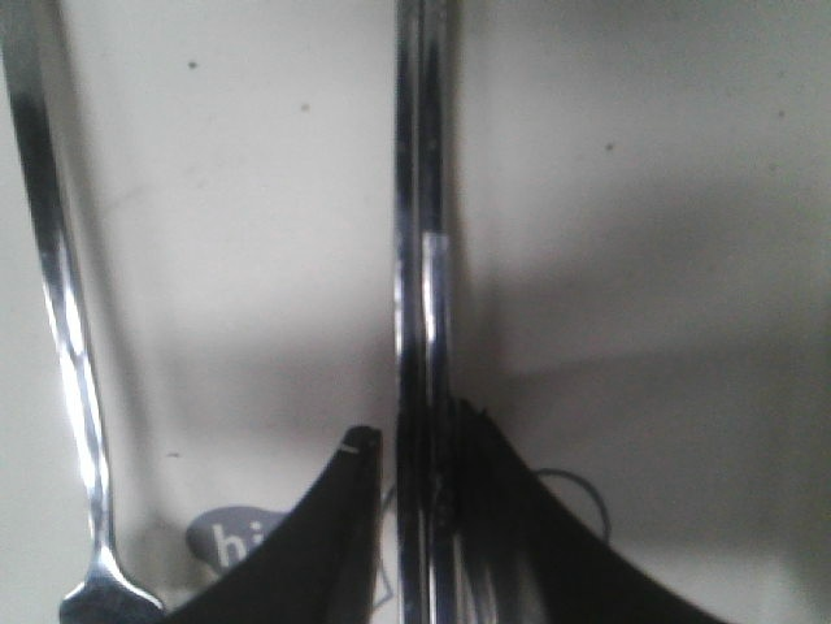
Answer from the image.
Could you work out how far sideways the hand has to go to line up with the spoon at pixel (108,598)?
Maybe 6.5 cm to the left.
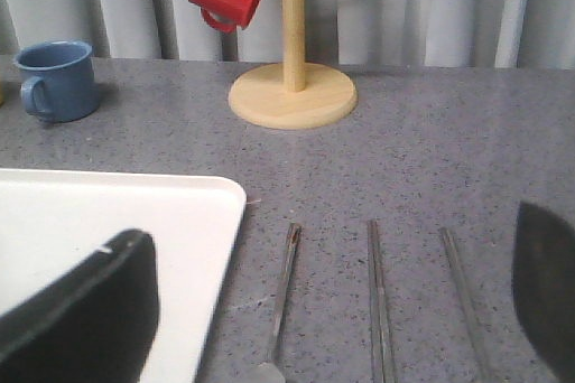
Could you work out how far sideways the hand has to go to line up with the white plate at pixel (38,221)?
Maybe 24.1 cm to the left.
